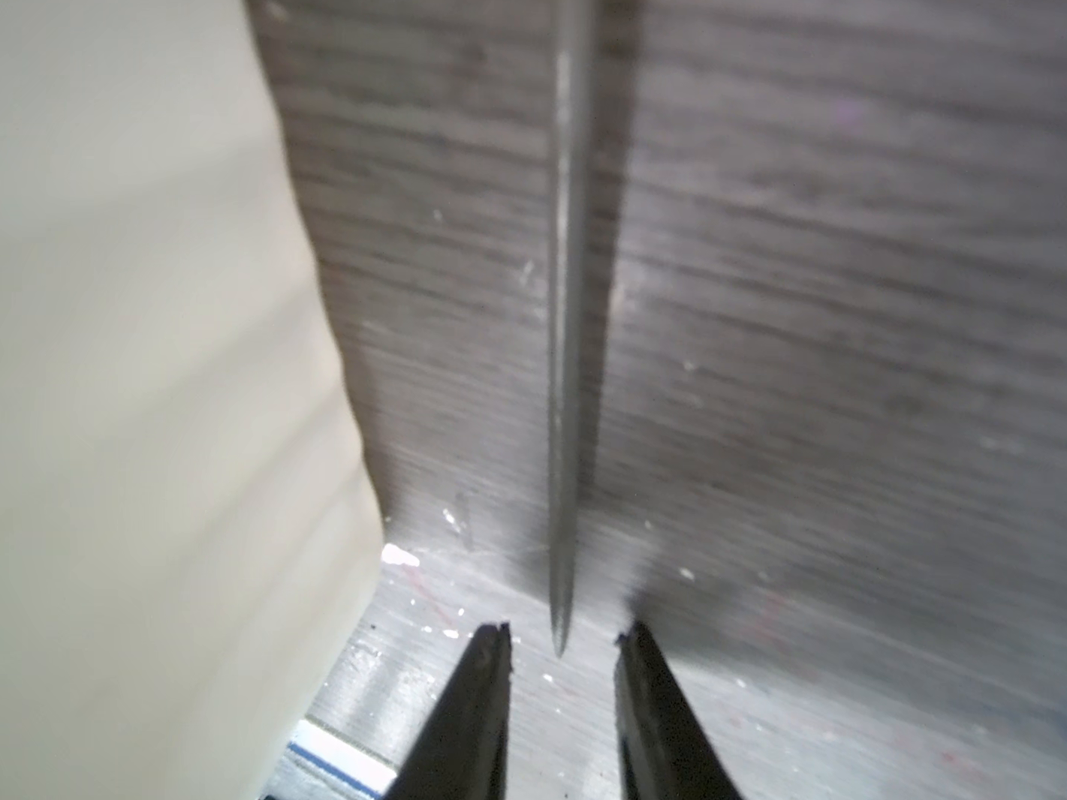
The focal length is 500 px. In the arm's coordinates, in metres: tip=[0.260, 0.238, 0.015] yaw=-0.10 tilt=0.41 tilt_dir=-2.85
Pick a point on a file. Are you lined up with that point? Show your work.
File: at (563, 298)
Going straight down, the gripper lands at: (582, 628)
Error right in the picture ≈ -0.002 m
Error up in the picture ≈ 0.069 m
Picture right, in the arm's axes = (cos(yaw), sin(yaw)) = (cos(-0.10), sin(-0.10)) = (0.995, -0.100)
Picture up, in the arm's axes = (-sin(yaw), cos(yaw)) = (0.100, 0.995)
Move = error right * picture right + error up * picture up = -0.002 * (0.995, -0.100) + 0.069 * (0.100, 0.995) = (0.005, 0.069) m
New position = tip + move = (0.260, 0.238) + (0.005, 0.069) = (0.265, 0.307) m
Distance to move = sqrt(0.005^2 + 0.069^2) = 0.069 m
Lined up (within 0.02 m)? 0.069 >= 0.02, so no
